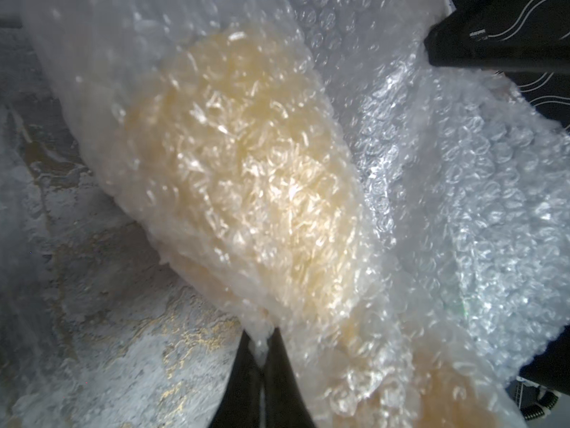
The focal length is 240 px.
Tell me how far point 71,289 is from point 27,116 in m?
0.091

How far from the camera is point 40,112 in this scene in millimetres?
118

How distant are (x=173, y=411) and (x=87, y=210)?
12.0 cm

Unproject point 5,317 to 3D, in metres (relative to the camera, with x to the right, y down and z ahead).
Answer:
(-0.138, 0.048, 0.107)

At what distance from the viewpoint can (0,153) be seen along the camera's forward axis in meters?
0.110

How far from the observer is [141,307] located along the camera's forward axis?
0.135 metres

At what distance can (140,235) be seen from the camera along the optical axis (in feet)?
0.449

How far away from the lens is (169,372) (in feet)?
0.458

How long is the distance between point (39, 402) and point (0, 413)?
0.014 m

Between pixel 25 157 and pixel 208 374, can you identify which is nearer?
pixel 25 157

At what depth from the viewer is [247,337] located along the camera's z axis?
0.085m

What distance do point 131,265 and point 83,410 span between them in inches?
2.80

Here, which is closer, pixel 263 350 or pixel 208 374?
pixel 263 350

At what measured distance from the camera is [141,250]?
13.7 cm

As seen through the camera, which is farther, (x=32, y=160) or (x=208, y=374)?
(x=208, y=374)

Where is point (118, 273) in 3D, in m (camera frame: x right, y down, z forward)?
(-0.096, 0.032, 0.131)

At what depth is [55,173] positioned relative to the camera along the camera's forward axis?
12.0 cm

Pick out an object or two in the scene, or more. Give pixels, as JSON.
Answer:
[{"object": "wrap", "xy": [242, 166]}]
